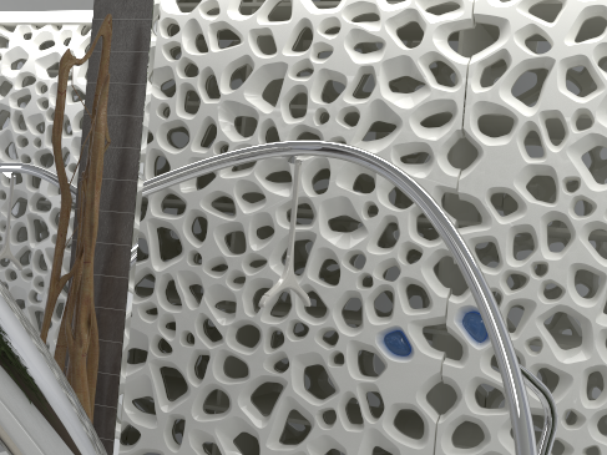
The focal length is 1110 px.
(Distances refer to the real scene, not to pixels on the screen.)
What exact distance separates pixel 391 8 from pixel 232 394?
1846mm

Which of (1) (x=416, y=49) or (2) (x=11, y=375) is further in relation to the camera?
(1) (x=416, y=49)

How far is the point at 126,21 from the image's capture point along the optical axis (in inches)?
106

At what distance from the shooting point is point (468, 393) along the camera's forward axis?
4.66 metres

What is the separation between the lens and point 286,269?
4226mm

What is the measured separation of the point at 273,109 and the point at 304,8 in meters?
0.47

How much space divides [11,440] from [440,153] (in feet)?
13.6

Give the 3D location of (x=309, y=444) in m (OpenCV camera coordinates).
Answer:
(0.02, 0.95, 4.86)

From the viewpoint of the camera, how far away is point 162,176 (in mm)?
4355

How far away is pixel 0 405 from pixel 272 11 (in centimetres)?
462

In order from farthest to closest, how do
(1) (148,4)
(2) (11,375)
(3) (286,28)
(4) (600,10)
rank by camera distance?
(3) (286,28), (4) (600,10), (1) (148,4), (2) (11,375)

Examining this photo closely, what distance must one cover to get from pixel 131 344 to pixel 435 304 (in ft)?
4.83

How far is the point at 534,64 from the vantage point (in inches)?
183

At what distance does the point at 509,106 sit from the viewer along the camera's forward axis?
464cm

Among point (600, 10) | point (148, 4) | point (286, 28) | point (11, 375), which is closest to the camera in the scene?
point (11, 375)

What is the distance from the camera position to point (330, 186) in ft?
16.0

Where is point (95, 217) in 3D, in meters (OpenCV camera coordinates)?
(-0.52, -0.02, 2.71)

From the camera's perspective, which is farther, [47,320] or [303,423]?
[303,423]

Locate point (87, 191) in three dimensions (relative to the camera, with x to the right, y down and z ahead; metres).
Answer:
(-0.54, -0.09, 2.72)

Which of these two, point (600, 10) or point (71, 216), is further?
point (600, 10)

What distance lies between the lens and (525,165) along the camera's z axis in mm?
4610

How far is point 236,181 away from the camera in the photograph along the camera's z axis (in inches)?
198

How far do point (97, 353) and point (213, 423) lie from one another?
2391 mm
